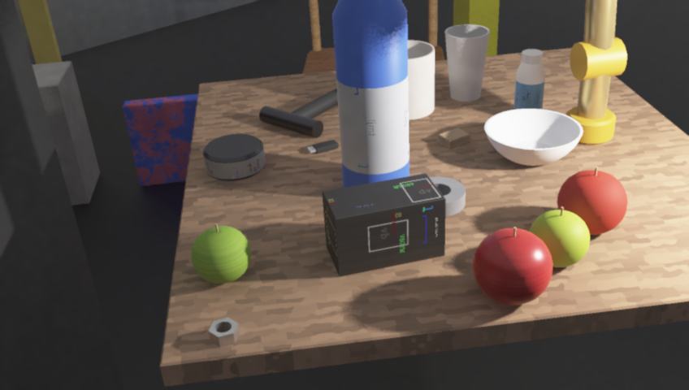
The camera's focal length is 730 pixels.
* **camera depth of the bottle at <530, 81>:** 1.09 m
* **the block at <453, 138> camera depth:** 1.05 m
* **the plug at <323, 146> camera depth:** 1.07 m
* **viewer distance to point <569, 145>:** 0.96 m
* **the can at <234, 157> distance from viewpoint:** 1.00 m
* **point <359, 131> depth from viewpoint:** 0.90 m
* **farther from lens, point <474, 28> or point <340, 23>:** point <474, 28>
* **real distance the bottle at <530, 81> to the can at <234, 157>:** 0.45 m
